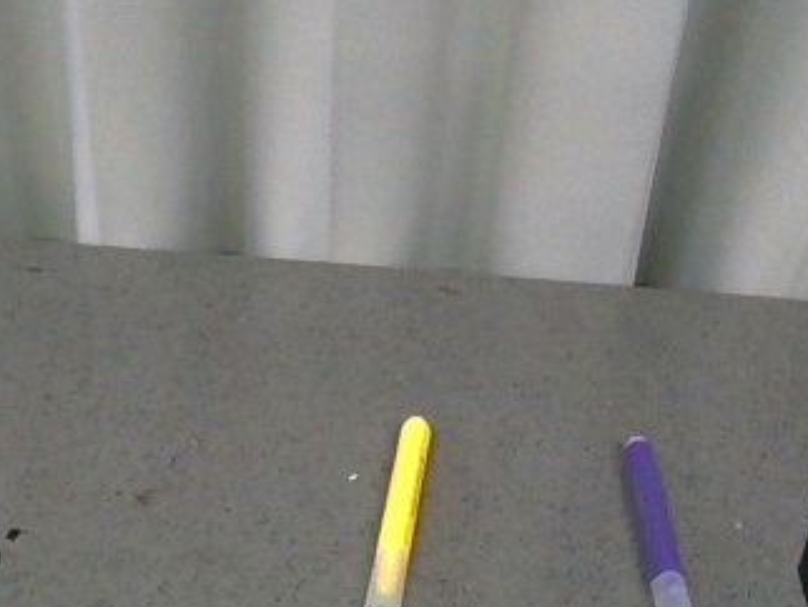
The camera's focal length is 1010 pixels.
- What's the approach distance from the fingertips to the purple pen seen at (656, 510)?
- 293 mm
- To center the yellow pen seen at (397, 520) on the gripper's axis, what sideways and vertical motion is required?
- right by 38 mm; down by 248 mm
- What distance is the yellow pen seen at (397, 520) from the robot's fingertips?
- 377 mm
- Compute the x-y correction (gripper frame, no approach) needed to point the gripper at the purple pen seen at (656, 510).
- right by 165 mm; down by 254 mm
